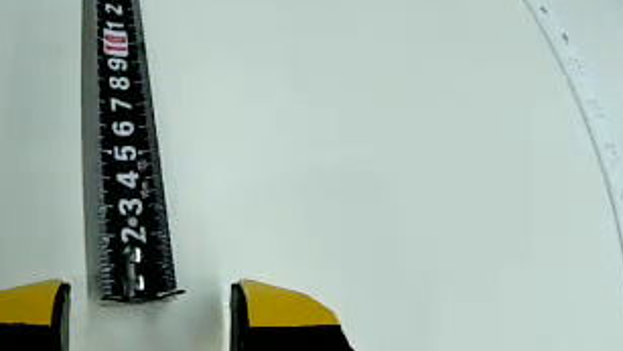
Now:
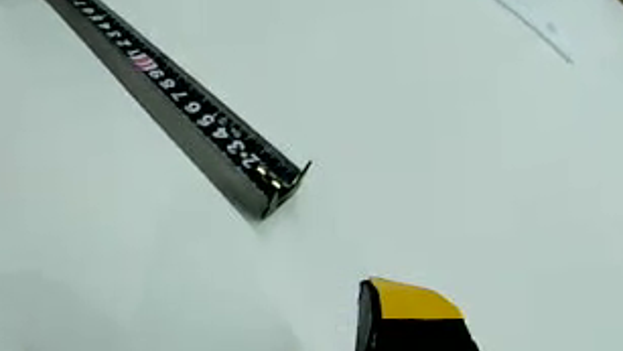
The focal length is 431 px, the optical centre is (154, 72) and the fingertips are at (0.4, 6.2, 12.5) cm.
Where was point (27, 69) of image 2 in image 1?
out of view
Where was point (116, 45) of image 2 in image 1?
[102, 8]
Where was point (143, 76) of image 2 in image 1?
[98, 58]
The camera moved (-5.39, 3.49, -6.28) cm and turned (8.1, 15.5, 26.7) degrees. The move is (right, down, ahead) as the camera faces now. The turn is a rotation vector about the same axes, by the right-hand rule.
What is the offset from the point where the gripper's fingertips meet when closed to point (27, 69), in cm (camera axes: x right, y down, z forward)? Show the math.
In image 1: out of view, so can't triangulate
Depth: about 23.8 cm
Right of the camera: about -7.2 cm
Down from the camera: about -0.1 cm
Offset = (right, down, depth) - fingertips = (-7.2, -0.1, 23.8) - (0.4, 6.2, 12.5) = (-7.6, -6.3, 11.3) cm
Is that point where the fingertips would close? no
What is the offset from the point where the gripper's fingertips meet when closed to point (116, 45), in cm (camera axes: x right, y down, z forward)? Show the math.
In image 1: (102, 8)
Lens distortion: small
With the camera's turn undone = (102, 8) rotated by (-8.1, -15.5, -26.7) degrees = (-30, 125)
Parallax in x = -30 - 116 = -146 px
Pixels from centre = -30 - 154 = -184 px
Depth = (focal length * move right - pixels from centre * move ahead) / parallax = (431 * (-5.39) - (-184) * (-6.28)) / (-146) = (-2323.09 - 1155.52) / (-146) = -3478.61 / (-146) = 23.8 cm
Right of the camera = (x - centre x) * depth / focal length = (116 - 154) * 23.8 / 431 = -2.1 cm
Down from the camera = (y - centre y) * depth / focal length = (45 - 72) * 23.8 / 431 = -1.5 cm
Offset = (right, down, depth) - fingertips = (-2.1, -1.5, 23.8) - (0.4, 6.2, 12.5) = (-2.5, -7.7, 11.3) cm
Is that point where the fingertips would close? no
